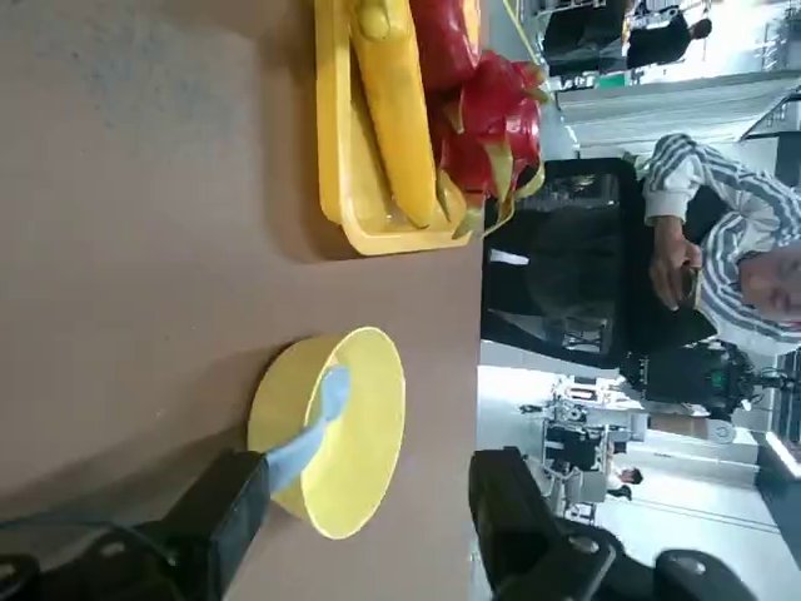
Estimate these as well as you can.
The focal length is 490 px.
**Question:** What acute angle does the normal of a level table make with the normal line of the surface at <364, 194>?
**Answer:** About 2 deg.

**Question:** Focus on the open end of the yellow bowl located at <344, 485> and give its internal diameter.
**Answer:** About 0.109 meters.

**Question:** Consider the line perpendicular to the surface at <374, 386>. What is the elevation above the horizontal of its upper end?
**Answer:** About 31 deg.

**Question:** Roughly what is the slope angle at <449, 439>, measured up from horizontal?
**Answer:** About 0 deg.

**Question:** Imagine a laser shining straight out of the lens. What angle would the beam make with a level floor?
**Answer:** About 25 deg.

